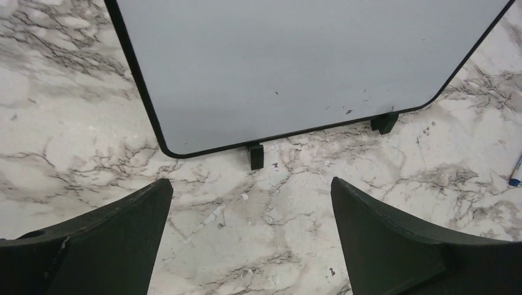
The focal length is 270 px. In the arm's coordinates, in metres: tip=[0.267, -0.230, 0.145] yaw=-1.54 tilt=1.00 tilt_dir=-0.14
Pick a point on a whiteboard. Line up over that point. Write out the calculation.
Whiteboard: at (256, 70)
Going straight down, the gripper lands at: (222, 181)
Offset right in the picture ≈ 0.011 m
Offset up in the picture ≈ 0.080 m
Picture right, in the arm's axes = (cos(yaw), sin(yaw)) = (cos(-1.54), sin(-1.54)) = (0.031, -1.000)
Picture up, in the arm's axes = (-sin(yaw), cos(yaw)) = (1.000, 0.031)
Move = offset right × picture right + offset up × picture up = 0.011 × (0.031, -1.000) + 0.080 × (1.000, 0.031) = (0.080, -0.009) m
New position = tip + move = (0.267, -0.230) + (0.080, -0.009) = (0.347, -0.239) m
Distance to move = √(0.080² + (-0.009)²) = 0.081 m
Lined up already (within 0.02 m)? 0.081 ≥ 0.02, so no
